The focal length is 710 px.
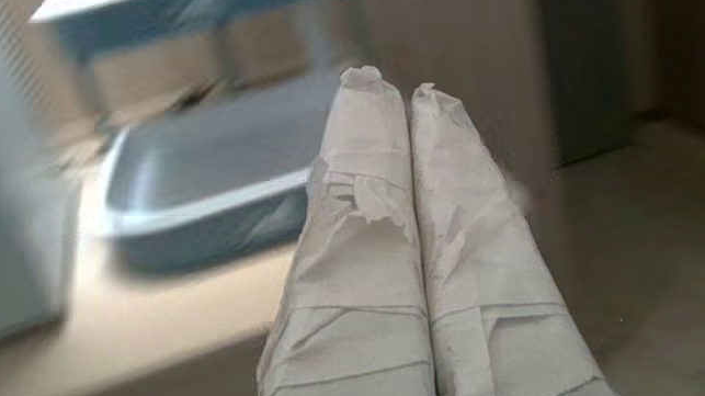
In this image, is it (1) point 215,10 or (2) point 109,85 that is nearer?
(1) point 215,10

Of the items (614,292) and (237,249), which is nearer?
(237,249)

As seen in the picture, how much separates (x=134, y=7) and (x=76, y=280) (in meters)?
0.275

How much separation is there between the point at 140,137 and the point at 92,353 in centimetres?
42.0

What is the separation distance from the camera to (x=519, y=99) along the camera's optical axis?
1316 millimetres

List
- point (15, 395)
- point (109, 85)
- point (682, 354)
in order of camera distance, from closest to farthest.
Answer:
point (15, 395)
point (109, 85)
point (682, 354)

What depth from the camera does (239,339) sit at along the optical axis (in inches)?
22.41

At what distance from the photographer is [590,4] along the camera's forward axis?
2.284m

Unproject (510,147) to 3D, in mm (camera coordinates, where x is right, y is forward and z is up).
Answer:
(293, 1345, 96)

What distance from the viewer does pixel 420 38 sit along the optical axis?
122.8 cm

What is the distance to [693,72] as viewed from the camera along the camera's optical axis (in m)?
2.429

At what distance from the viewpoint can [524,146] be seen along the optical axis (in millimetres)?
1359

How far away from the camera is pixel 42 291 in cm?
62.7

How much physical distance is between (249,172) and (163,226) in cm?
21.0

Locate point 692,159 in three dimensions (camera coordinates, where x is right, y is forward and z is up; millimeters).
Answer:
(1081, 2291, 124)

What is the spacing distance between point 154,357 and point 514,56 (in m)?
0.916

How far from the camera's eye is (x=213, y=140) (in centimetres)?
96.3

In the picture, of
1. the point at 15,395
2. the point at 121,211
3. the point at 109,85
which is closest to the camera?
the point at 15,395

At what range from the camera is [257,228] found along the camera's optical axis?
2.216ft

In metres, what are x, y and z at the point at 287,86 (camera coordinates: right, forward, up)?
(-0.090, 0.972, 0.153)

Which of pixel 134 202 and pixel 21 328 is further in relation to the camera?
pixel 134 202

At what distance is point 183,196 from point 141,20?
0.232m

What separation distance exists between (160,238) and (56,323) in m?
0.120
